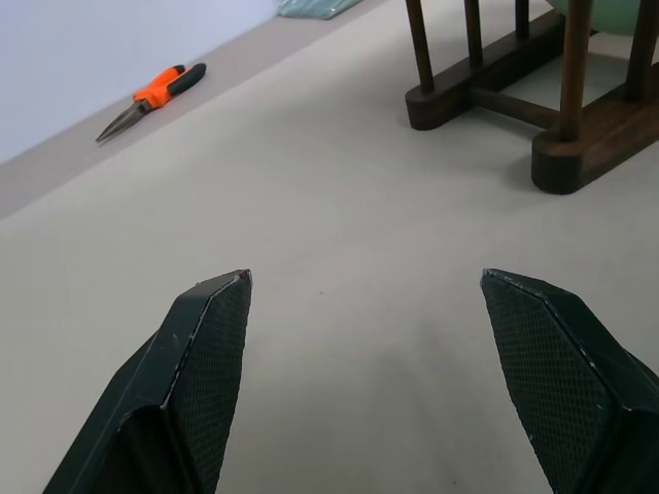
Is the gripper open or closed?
It is open.
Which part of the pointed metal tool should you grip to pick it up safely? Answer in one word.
Handles
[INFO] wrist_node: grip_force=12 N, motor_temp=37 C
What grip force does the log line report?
12 N
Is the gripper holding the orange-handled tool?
No, the orange-handled tool is lying away from the gripper.
Going by depth from the camera, is the rack at (578, 153) the nearer one relative to the spot at (91, 182)?
Yep
Find the depth of the spot at (466, 463). Use centimetres. Write numbers in words.
Ten centimetres
